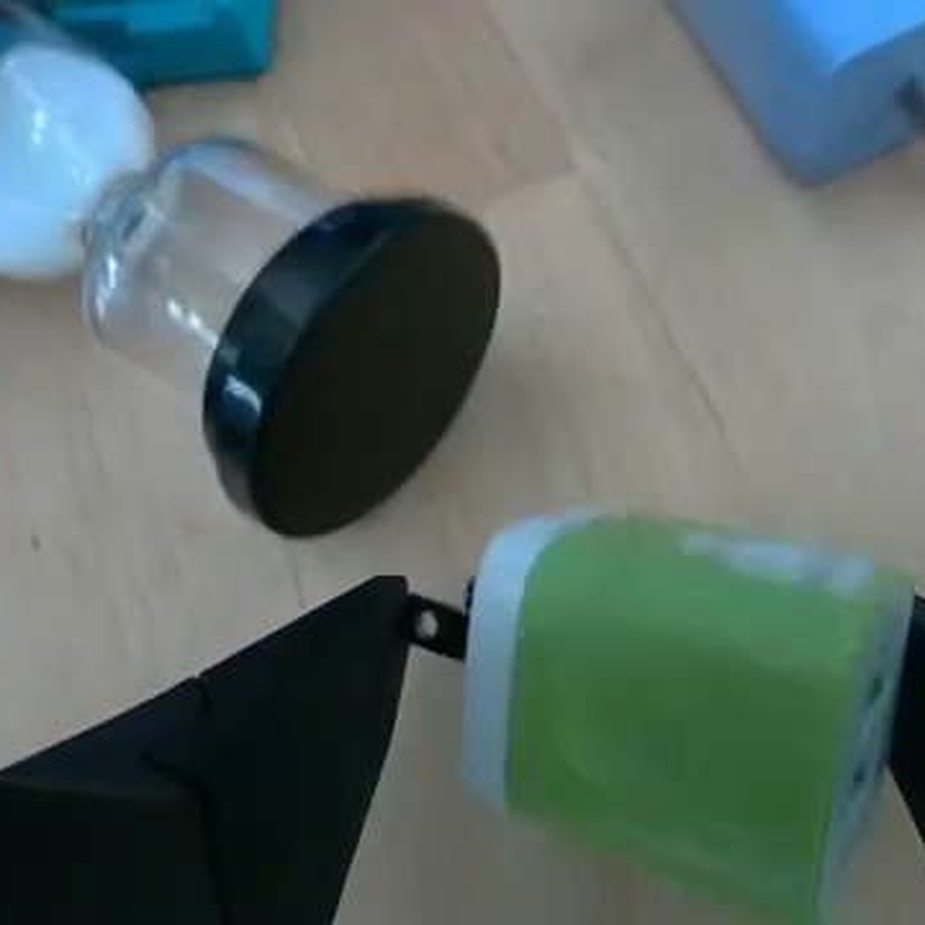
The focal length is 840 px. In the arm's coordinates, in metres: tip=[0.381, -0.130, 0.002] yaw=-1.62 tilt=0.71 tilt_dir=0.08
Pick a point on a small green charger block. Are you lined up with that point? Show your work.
Small green charger block: pixel (687, 707)
Going straight down, the gripper lands at: (629, 616)
Error right in the image ~ 0.006 m
Error up in the image ~ -0.015 m
Image right, in the arm's axes = (cos(yaw), sin(yaw)) = (cos(-1.62), sin(-1.62)) = (-0.049, -0.999)
Image up, in the arm's axes = (-sin(yaw), cos(yaw)) = (0.999, -0.049)
Move = error right * image right + error up * image up = 0.006 * (-0.049, -0.999) + (-0.015) * (0.999, -0.049) = (-0.015, -0.005) m
Goal = tip + move = (0.381, -0.130) + (-0.015, -0.005) = (0.366, -0.135) m
Length of the move = sqrt((-0.015)**2 + (-0.005)**2) = 0.016 m
Lined up (within 0.02 m)? 0.016 < 0.02, so yes
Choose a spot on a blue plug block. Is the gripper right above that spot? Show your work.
Blue plug block: pixel (869, 75)
Going straight down, the gripper lands at: (629, 616)
Error right in the image ~ 0.036 m
Error up in the image ~ 0.070 m
Image right, in the arm's axes = (cos(yaw), sin(yaw)) = (cos(-1.62), sin(-1.62)) = (-0.049, -0.999)
Image up, in the arm's axes = (-sin(yaw), cos(yaw)) = (0.999, -0.049)
Move = error right * image right + error up * image up = 0.036 * (-0.049, -0.999) + 0.070 * (0.999, -0.049) = (0.068, -0.039) m
Goal = tip + move = (0.381, -0.130) + (0.068, -0.039) = (0.449, -0.169) m
Length of the move = sqrt(0.068**2 + (-0.039)**2) = 0.078 m
Lined up (within 0.02 m)? 0.078 >= 0.02, so no
